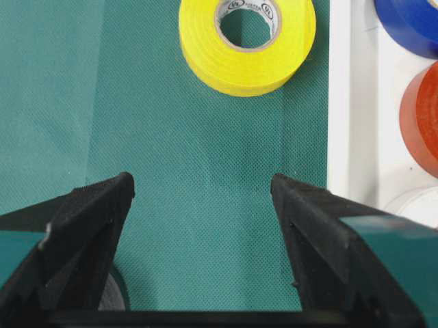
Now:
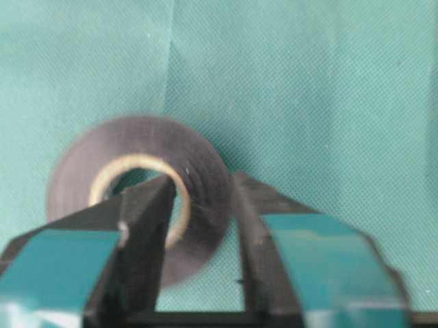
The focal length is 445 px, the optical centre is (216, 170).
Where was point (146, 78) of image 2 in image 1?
hidden
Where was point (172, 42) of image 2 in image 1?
[86, 177]
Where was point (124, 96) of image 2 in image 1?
hidden
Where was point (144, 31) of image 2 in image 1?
[66, 169]
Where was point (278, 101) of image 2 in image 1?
[168, 219]
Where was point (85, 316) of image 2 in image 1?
on the gripper
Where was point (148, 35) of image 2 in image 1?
[69, 172]
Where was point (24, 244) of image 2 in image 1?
on the gripper
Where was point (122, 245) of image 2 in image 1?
on the gripper
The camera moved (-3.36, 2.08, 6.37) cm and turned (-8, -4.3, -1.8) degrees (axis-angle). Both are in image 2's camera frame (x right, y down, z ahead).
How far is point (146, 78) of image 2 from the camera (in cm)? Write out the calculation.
In image 1: hidden, so can't triangulate
Estimated depth ≈ 18.5 cm
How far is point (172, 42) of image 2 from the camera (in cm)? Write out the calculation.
In image 1: (86, 177)
Lens distortion: small
Without the rotation = (86, 177) rotated by (8, 4.3, 1.8) degrees = (121, 111)
Disparity in y = 111 - 42 = 69 px
Pixels from centre = 111 - 170 = -59 px
Depth = (focal length × move down - pixels from centre × move ahead) / disparity = (445 × 2.08 - (-59) × 6.37) / 69 = (925.6 - (-375.83)) / 69 = 1301.43 / 69 = 18.9 cm
